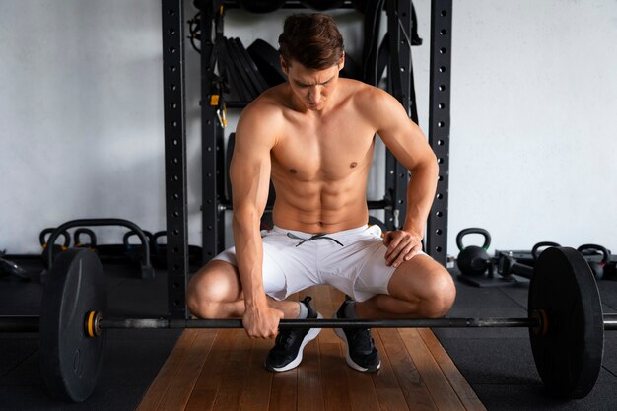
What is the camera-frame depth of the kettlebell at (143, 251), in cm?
325.2
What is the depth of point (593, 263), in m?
2.979
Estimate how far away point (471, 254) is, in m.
2.961
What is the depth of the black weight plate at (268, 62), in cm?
306.4
